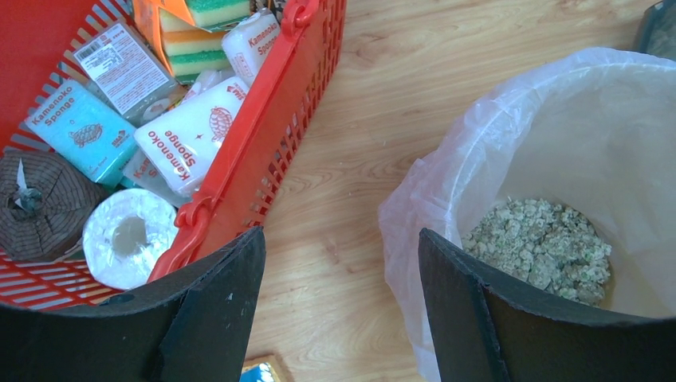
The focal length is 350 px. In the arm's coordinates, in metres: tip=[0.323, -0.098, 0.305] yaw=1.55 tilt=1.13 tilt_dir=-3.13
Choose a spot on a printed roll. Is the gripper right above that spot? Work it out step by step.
Printed roll: at (130, 228)
Spot straight below the gripper: (355, 263)
Gap right in the picture ≈ -0.221 m
Gap up in the picture ≈ 0.025 m
Picture right, in the arm's axes = (cos(yaw), sin(yaw)) = (cos(1.55), sin(1.55)) = (0.021, 1.000)
Picture up, in the arm's axes = (-sin(yaw), cos(yaw)) = (-1.000, 0.021)
Move = gap right * picture right + gap up * picture up = -0.221 * (0.021, 1.000) + 0.025 * (-1.000, 0.021) = (-0.030, -0.220) m
Goal = tip + move = (0.323, -0.098) + (-0.030, -0.220) = (0.293, -0.318) m
Distance to move = sqrt((-0.030)^2 + (-0.220)^2) = 0.222 m
Lined up (within 0.02 m)? 0.222 >= 0.02, so no
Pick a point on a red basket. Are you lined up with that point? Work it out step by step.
Red basket: at (45, 27)
Spot straight below the gripper: (355, 263)
Gap right in the picture ≈ -0.322 m
Gap up in the picture ≈ 0.230 m
Picture right, in the arm's axes = (cos(yaw), sin(yaw)) = (cos(1.55), sin(1.55)) = (0.021, 1.000)
Picture up, in the arm's axes = (-sin(yaw), cos(yaw)) = (-1.000, 0.021)
Move = gap right * picture right + gap up * picture up = -0.322 * (0.021, 1.000) + 0.230 * (-1.000, 0.021) = (-0.237, -0.317) m
Goal = tip + move = (0.323, -0.098) + (-0.237, -0.317) = (0.086, -0.415) m
Distance to move = sqrt((-0.237)^2 + (-0.317)^2) = 0.396 m
Lined up (within 0.02 m)? 0.396 >= 0.02, so no
